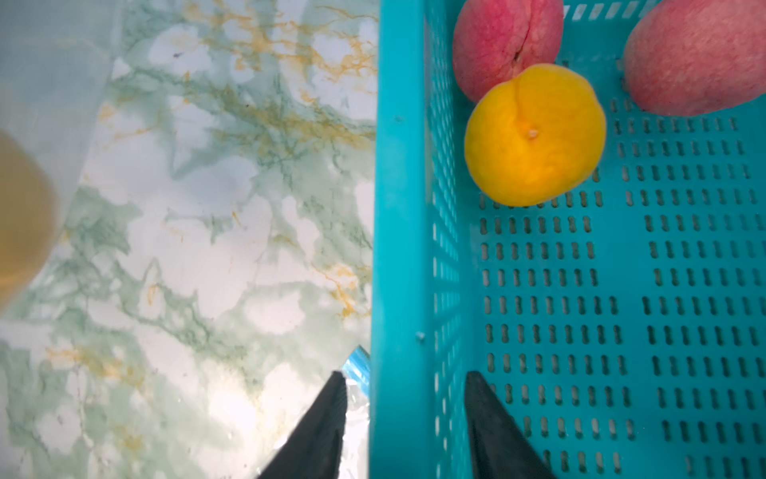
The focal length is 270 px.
Teleop question: on the wrist feed, do I drive up or down to aim at the teal basket seen at (406,208)? Up.
What's the depth to the teal basket seen at (406,208) in inches? About 3 inches.
